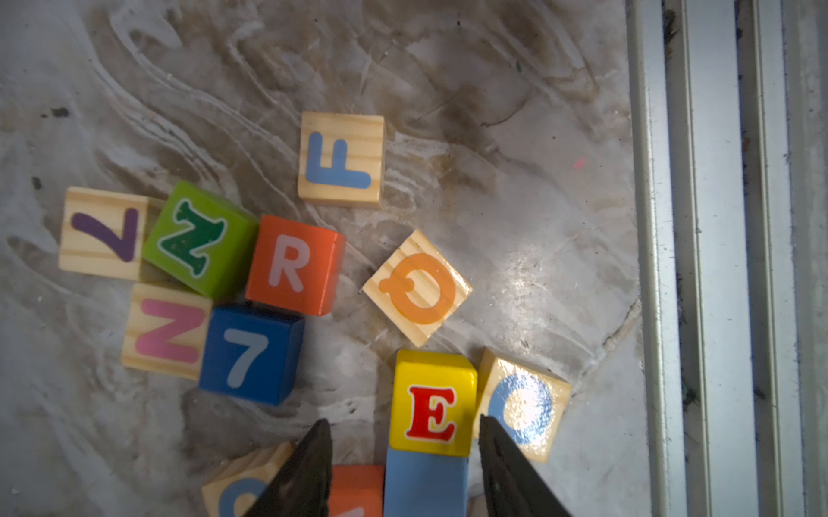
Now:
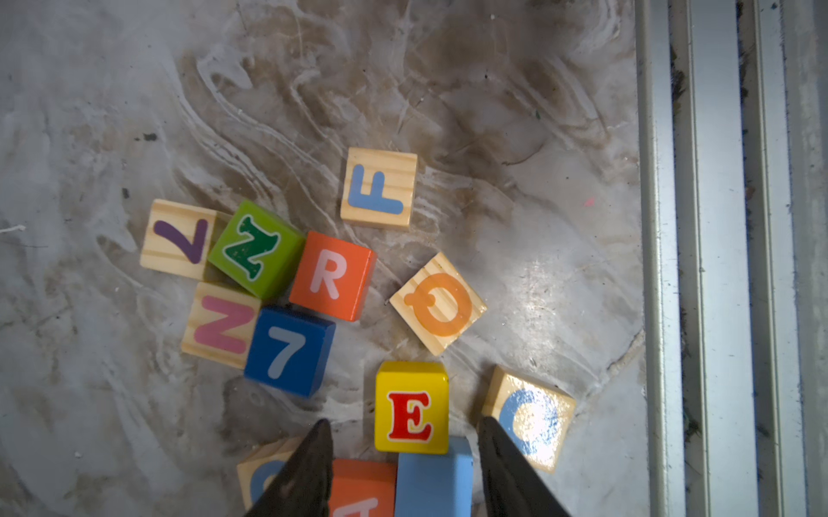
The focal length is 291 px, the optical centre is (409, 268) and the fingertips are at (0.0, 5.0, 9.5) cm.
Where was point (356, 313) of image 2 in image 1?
[326, 306]
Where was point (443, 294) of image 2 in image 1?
[423, 277]
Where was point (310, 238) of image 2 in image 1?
[265, 223]
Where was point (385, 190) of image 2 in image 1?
[349, 161]
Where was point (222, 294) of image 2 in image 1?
[165, 295]
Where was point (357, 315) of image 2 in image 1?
[327, 307]
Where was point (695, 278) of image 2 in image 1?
[692, 240]
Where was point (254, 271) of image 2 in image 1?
[199, 266]
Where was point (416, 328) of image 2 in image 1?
[394, 317]
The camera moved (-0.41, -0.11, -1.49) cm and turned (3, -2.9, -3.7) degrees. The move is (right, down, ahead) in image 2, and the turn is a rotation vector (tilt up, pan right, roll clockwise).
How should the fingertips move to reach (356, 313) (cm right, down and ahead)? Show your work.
Same point in image 1: (326, 306)
Lens distortion: small
With the camera's turn undone = (326, 306) rotated by (-3, 2.9, 3.7) degrees = (338, 316)
Shift in x = 338 - 356 = -18 px
Pixels from centre = 338 - 409 = -71 px
Depth = (focal length * move right - pixels from centre * move ahead) / shift = (291 * (-0.41) - (-71) * (-1.49)) / (-18) = (-119.31 - 105.79) / (-18) = -225.1 / (-18) = 12.5 cm
Right of the camera = (x - centre x) * depth / focal length = (356 - 409) * 12.5 / 291 = -2.3 cm
Down from the camera = (y - centre y) * depth / focal length = (313 - 268) * 12.5 / 291 = 1.9 cm
Offset = (right, down, depth) - fingertips = (-2.3, 1.9, 12.5) - (0.0, 5.0, 9.5) = (-2.3, -3.1, 3.0) cm
Between the fingers? no
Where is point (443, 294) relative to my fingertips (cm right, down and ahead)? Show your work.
Same point in image 1: (423, 277)
Lens distortion: small
With the camera's turn undone = (423, 277) rotated by (-3, 2.9, 3.7) degrees = (437, 294)
Shift in x = 437 - 443 = -6 px, too small to triangulate
Depth by eye ≈ 12.0 cm
Right of the camera = (x - centre x) * depth / focal length = (443 - 409) * 12.0 / 291 = 1.4 cm
Down from the camera = (y - centre y) * depth / focal length = (294 - 268) * 12.0 / 291 = 1.1 cm
Offset = (right, down, depth) - fingertips = (1.4, 1.1, 12.0) - (0.0, 5.0, 9.5) = (1.4, -3.9, 2.5) cm
Between the fingers? no
